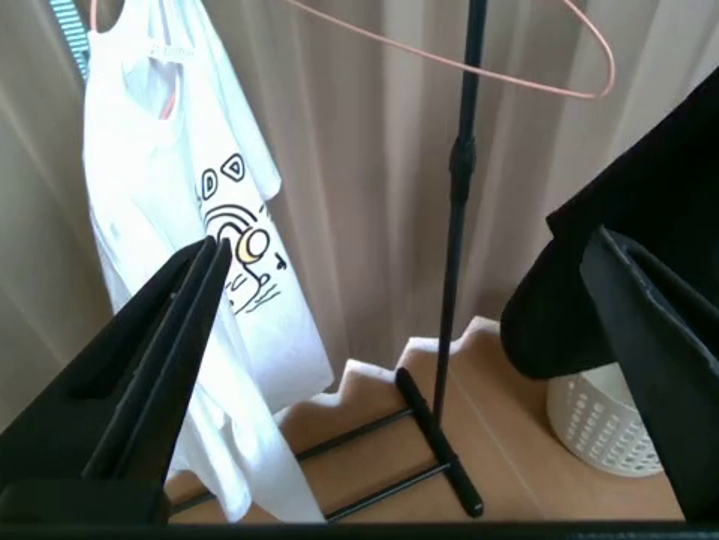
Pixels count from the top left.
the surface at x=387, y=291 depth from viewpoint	1.11 m
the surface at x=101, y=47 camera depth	0.32 m
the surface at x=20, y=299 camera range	0.75 m
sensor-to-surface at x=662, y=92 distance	1.06 m
